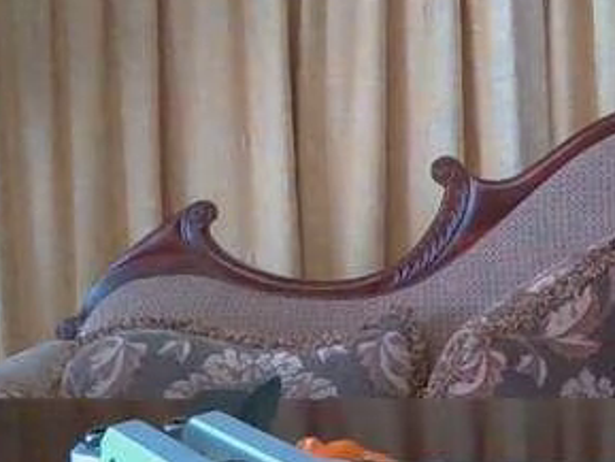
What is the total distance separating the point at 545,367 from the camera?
144.4cm

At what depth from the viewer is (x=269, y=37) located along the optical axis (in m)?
2.363

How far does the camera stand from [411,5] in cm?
229.1

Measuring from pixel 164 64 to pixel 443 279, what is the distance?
1.157 metres

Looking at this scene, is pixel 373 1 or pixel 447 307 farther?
pixel 373 1

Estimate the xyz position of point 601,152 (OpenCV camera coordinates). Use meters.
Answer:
(0.615, -0.165, 1.674)

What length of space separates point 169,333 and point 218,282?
8.62 inches

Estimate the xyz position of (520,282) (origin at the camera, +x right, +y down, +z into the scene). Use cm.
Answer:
(43.4, 10.4, 166.0)

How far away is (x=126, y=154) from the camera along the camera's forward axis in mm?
2537

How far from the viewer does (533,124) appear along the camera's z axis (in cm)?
220.4

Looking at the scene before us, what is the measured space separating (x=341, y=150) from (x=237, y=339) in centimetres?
84.1

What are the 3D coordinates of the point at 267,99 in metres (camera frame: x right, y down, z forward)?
(-0.106, -0.374, 2.388)

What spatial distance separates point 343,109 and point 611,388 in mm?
1226

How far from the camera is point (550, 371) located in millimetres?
1440

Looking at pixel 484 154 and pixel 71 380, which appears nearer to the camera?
pixel 71 380

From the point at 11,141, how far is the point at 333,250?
1012 mm

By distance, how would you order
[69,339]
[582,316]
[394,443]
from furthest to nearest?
1. [69,339]
2. [582,316]
3. [394,443]

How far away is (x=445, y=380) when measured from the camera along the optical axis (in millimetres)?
1509

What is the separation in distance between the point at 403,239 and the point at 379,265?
98 mm

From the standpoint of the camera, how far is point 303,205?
2.413 metres

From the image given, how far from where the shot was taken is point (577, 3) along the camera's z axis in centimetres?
218.5

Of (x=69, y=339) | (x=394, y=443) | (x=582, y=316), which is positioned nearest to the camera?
(x=394, y=443)

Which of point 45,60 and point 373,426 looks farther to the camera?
point 45,60
